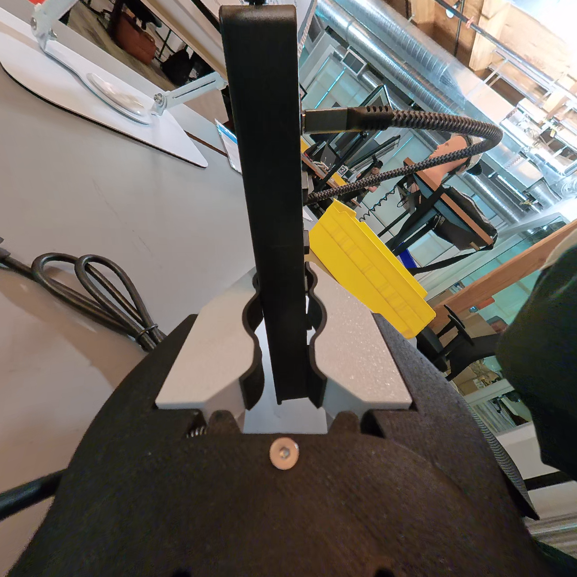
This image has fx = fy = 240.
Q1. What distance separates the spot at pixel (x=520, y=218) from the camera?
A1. 458.0 cm

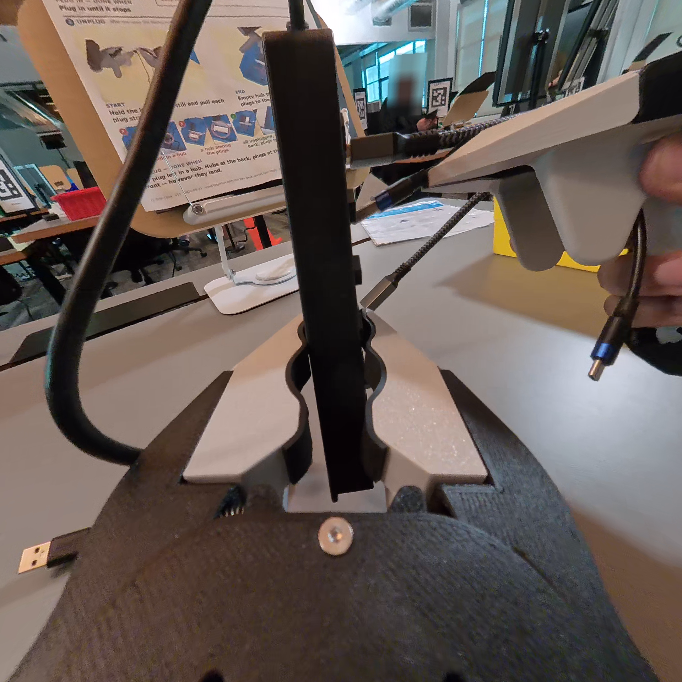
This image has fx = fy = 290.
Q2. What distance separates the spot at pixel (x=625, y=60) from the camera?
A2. 430.1 cm

